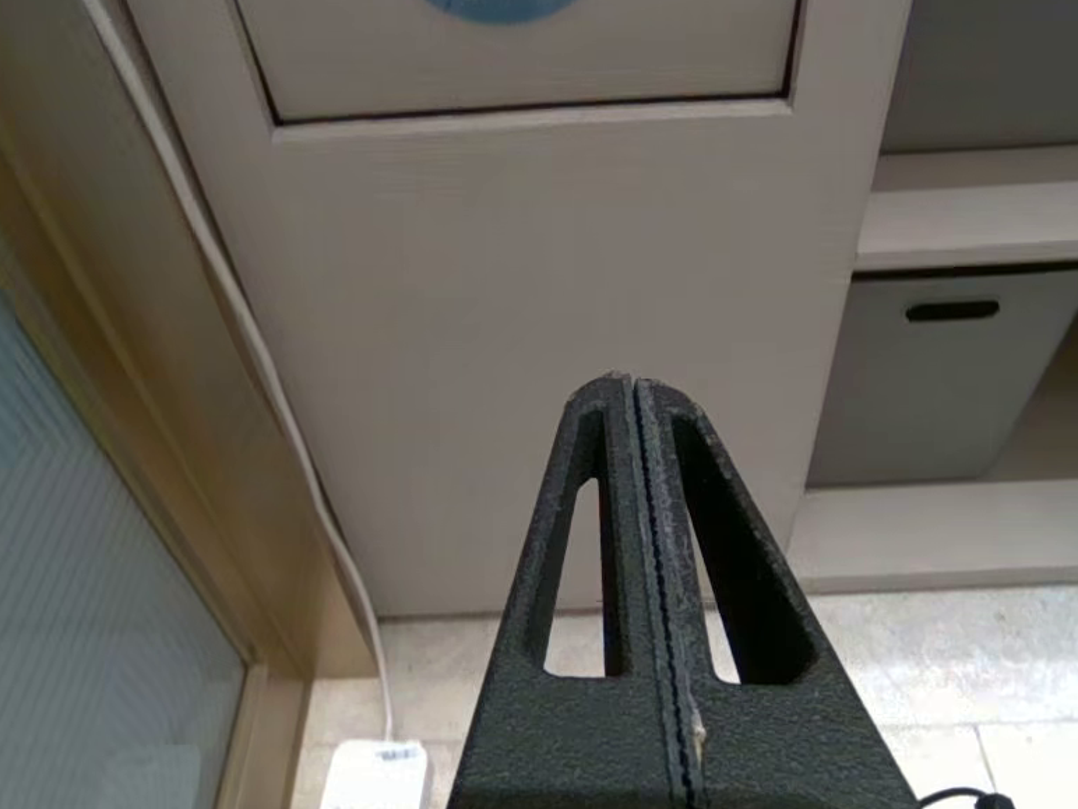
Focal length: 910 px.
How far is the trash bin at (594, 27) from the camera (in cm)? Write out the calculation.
Actual span ≈ 29.2 cm
Endpoints: (242, 27), (793, 27)
Span in the image = 793 − 242 = 551 px
Distance = focal length × actual span / span in the image = 910 × 29.2 / 551 = 48.2 cm
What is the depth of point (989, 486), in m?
0.94
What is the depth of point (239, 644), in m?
0.80
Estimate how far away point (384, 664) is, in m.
0.89
